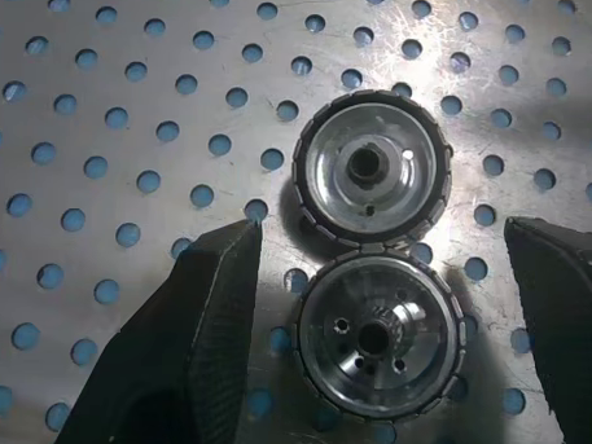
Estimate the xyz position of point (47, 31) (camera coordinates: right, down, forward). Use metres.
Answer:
(-0.068, -0.053, 0.141)

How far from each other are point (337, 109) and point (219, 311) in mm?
58

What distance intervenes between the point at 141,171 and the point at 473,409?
9.9cm

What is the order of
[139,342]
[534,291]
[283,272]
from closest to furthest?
1. [139,342]
2. [534,291]
3. [283,272]

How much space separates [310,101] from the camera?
137 millimetres

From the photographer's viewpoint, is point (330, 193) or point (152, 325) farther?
point (330, 193)

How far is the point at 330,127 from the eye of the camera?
11.5 centimetres

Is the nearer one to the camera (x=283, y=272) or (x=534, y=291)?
(x=534, y=291)

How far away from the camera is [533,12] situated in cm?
14.7

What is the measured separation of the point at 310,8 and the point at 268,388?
4.10 inches

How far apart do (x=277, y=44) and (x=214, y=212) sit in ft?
0.169

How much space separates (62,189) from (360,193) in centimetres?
7.5

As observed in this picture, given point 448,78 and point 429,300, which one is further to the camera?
point 448,78

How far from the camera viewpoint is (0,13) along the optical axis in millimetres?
142

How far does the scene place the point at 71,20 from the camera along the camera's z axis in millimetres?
142

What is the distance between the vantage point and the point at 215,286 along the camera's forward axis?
0.253 ft

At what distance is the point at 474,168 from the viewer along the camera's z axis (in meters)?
0.134

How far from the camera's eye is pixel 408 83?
140mm

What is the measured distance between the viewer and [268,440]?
11.7 centimetres

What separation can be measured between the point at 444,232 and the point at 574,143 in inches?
1.86

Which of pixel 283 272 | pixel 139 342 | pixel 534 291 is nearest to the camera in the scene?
pixel 139 342

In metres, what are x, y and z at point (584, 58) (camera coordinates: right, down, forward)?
(0.086, -0.049, 0.143)

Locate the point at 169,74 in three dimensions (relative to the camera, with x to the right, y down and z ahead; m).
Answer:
(-0.034, -0.040, 0.138)
